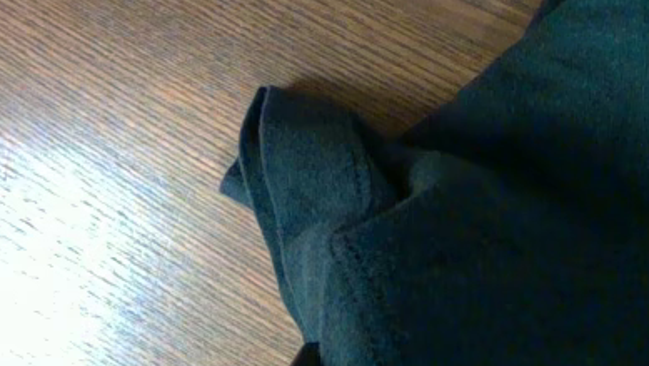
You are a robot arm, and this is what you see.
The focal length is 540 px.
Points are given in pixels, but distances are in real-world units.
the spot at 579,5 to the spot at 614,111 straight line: 3.1 cm
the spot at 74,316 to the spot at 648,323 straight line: 18.5 cm
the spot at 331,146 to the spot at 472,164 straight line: 4.1 cm
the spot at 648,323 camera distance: 14.7 cm
